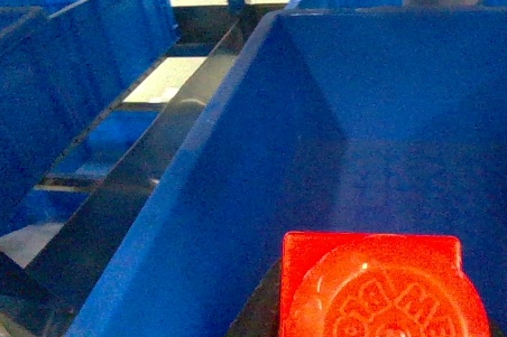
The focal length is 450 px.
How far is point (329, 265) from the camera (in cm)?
7.2
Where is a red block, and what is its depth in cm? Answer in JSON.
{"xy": [380, 328], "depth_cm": 6.5}
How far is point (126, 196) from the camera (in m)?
0.519
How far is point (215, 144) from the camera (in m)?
0.328
